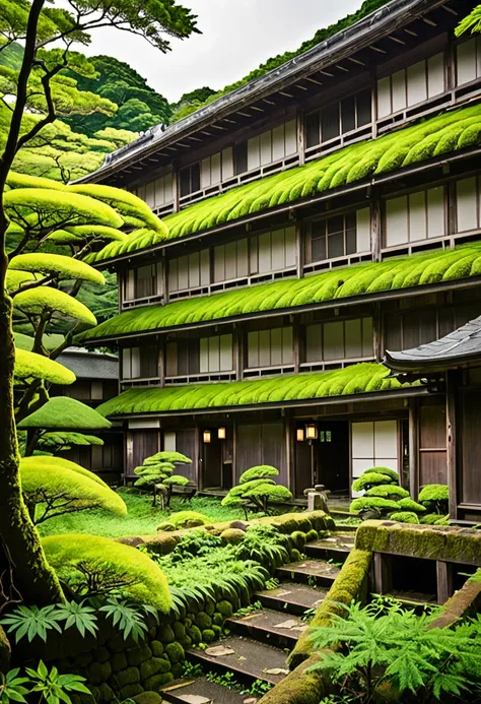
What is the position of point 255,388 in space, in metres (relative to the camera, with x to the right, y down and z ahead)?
(0.46, 1.14, 21.02)

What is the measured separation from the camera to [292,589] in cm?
979

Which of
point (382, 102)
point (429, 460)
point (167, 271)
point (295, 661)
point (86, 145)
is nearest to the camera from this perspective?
point (295, 661)

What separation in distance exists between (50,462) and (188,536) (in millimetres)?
3272

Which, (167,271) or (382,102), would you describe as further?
(167,271)

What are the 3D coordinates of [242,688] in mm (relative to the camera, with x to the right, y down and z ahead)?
(17, 3769, 7539)

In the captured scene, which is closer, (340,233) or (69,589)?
(69,589)

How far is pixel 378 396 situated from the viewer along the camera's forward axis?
17000 mm

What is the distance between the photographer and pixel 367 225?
19516 millimetres

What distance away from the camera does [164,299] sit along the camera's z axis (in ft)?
87.8

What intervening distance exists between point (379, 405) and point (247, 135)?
454 inches

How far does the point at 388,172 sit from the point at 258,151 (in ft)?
24.5

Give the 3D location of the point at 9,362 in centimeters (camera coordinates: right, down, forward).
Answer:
(-219, 10, 637)

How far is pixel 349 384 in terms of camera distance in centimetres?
1770

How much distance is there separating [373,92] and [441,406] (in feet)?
30.9

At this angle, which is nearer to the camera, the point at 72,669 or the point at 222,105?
the point at 72,669

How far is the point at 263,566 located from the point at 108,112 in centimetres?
1462

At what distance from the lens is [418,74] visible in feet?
61.3

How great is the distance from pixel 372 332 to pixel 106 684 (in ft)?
44.8

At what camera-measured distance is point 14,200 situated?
9.51m

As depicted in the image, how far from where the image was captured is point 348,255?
1991 centimetres

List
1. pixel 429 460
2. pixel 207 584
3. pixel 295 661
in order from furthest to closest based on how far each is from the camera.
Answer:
pixel 429 460, pixel 207 584, pixel 295 661

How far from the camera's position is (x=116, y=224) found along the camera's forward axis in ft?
32.7
